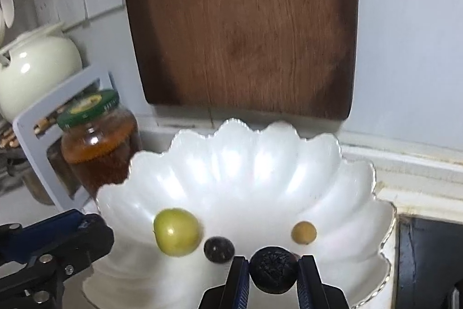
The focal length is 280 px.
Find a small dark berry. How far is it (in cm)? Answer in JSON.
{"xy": [219, 250], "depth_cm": 24.9}
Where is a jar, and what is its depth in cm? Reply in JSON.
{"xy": [99, 143], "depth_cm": 26.5}
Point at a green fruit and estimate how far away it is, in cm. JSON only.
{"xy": [177, 231], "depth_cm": 24.8}
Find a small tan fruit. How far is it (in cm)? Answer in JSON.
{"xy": [304, 233], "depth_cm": 26.6}
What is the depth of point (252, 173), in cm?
34.5
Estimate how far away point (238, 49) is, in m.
0.267
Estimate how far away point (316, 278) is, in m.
0.102
